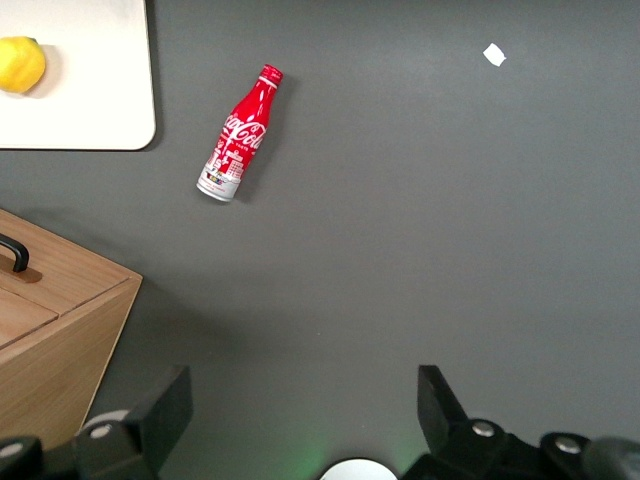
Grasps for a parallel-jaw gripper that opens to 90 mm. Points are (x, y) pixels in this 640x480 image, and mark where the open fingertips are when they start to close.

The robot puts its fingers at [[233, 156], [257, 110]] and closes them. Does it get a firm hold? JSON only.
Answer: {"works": false, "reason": "too_narrow"}

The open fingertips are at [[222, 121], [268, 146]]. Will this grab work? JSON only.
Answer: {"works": true}

